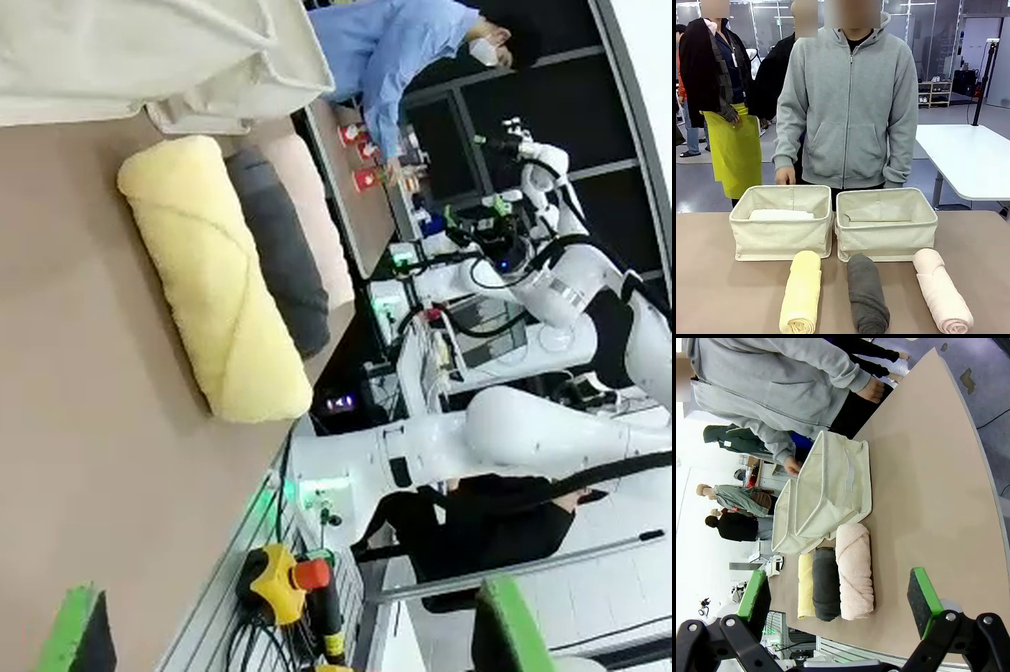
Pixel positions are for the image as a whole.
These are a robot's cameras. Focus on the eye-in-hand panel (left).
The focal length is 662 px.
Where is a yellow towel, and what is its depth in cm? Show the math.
Position in the image: (216, 278)
Edges: (159, 144), (267, 421)
Span in the image = √((267 - 159)² + (421 - 144)²) = 297 px
True span ≈ 21.6 cm
Depth = focal length × true span / span in the image = 662 × 21.6 / 297 = 48.1 cm
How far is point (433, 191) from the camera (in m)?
4.313
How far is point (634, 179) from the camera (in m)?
3.678
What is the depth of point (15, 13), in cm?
23.8
